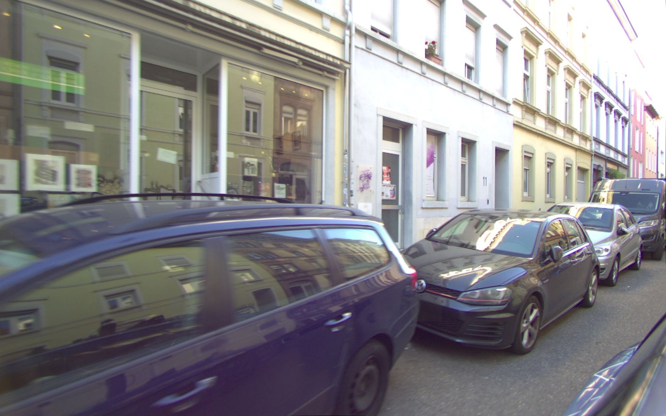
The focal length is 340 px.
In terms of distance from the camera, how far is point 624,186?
37.3ft

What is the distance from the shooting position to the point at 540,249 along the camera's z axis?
413 cm

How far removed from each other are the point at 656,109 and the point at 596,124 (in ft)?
75.0

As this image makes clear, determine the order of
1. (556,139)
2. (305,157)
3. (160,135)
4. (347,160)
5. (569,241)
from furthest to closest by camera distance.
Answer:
(556,139) → (160,135) → (305,157) → (347,160) → (569,241)

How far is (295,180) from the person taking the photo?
735 cm

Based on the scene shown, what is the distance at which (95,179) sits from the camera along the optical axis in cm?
484

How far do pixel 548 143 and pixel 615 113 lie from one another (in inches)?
536

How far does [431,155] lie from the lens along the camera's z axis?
974 centimetres

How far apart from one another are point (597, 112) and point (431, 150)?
18622mm

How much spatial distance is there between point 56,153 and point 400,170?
7057 mm

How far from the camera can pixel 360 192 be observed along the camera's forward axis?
24.7 ft

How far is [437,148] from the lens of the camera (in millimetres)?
9963

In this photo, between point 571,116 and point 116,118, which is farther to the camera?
point 571,116

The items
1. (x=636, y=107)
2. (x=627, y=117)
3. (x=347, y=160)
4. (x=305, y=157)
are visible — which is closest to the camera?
(x=347, y=160)

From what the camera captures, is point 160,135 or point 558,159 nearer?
point 160,135

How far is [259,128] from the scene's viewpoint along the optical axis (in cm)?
977

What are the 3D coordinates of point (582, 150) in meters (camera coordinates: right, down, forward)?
(13.69, -2.77, 18.53)

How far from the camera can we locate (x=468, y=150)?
11122 millimetres

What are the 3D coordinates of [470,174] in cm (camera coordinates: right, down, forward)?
(458, -91, 1112)

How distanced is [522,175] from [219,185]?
12.2 meters

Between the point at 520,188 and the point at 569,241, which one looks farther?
the point at 520,188

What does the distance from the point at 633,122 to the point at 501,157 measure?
2350 centimetres

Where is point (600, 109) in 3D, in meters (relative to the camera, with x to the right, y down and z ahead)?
(17.12, -5.74, 21.68)
